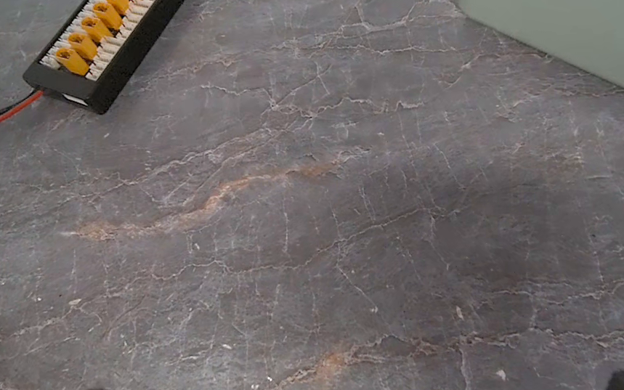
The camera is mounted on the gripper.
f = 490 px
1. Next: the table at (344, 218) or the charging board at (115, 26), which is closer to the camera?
The table.
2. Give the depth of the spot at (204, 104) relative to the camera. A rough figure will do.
About 334 mm.
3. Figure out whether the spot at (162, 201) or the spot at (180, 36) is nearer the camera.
The spot at (162, 201).
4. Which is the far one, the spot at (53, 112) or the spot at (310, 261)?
The spot at (53, 112).
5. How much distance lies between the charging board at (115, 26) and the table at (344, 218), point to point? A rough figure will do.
About 230 mm.
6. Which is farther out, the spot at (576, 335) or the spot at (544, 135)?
The spot at (544, 135).
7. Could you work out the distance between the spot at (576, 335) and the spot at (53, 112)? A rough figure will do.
About 360 mm.
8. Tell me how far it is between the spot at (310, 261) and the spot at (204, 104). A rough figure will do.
About 133 mm.
